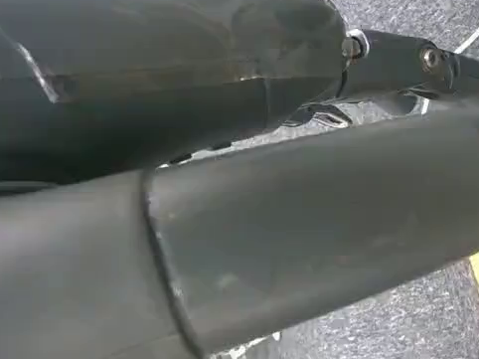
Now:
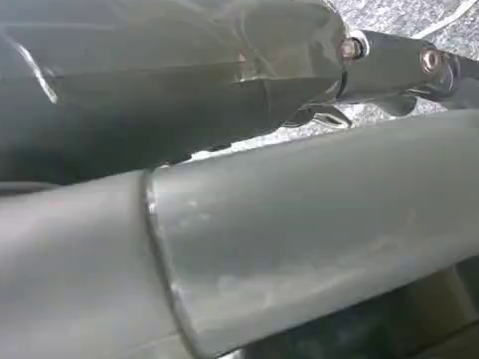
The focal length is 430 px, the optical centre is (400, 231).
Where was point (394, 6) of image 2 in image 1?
out of view
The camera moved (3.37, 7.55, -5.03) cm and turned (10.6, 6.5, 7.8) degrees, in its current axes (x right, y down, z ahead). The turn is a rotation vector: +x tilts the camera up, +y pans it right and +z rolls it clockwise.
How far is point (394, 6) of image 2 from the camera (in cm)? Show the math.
Same point in image 1: out of view, so can't triangulate
Depth ≈ 66.2 cm
